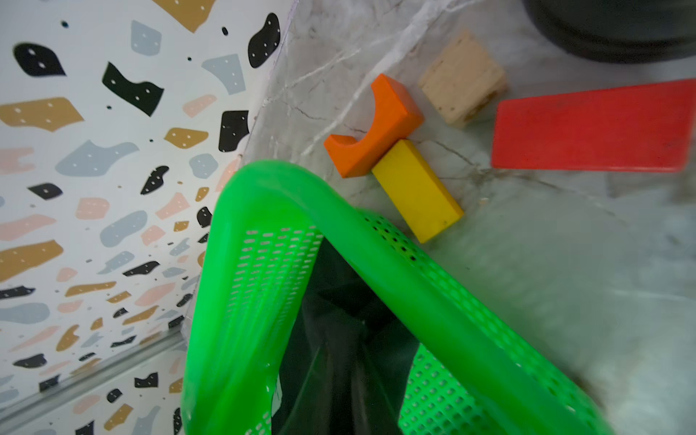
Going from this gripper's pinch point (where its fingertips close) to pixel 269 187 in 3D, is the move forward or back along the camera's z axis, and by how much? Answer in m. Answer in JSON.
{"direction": "forward", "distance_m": 0.023}

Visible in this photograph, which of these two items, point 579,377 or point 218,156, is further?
point 218,156

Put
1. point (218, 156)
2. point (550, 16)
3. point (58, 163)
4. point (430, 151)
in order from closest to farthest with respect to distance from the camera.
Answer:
point (550, 16)
point (430, 151)
point (58, 163)
point (218, 156)

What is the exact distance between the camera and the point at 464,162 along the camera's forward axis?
15.0 cm

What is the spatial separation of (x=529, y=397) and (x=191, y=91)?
11.89 inches

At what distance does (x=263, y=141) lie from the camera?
0.264 meters

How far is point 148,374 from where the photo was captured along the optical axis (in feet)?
1.730

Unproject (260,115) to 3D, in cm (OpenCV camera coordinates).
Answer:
(-8.7, -9.9, 25.9)

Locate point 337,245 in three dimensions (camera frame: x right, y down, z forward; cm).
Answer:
(-0.2, 1.1, 9.4)

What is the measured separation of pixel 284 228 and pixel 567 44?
0.176 meters

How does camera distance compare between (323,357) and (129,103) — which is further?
(129,103)

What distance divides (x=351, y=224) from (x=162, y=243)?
1.237 feet

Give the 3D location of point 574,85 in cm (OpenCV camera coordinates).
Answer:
(11.0, -5.8, 11.5)

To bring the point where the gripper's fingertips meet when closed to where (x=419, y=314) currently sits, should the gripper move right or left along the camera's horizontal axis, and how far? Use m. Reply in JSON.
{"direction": "right", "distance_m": 0.024}

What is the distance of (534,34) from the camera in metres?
0.121

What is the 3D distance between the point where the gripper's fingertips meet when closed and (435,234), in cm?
9.1

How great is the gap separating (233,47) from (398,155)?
7.49 inches

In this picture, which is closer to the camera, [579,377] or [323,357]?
[323,357]

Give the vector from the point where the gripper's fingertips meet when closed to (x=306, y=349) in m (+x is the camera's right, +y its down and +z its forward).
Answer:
(-0.033, 0.061, 0.122)

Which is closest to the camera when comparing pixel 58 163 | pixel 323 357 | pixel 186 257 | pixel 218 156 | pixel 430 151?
pixel 323 357

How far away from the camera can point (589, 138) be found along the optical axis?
9.5 cm

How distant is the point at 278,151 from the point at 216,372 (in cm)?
22.0

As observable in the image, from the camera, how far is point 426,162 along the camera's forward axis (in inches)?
6.41

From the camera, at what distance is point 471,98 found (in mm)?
117

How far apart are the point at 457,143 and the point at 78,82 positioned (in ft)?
0.899

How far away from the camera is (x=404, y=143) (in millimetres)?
156

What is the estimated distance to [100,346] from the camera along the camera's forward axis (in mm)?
442
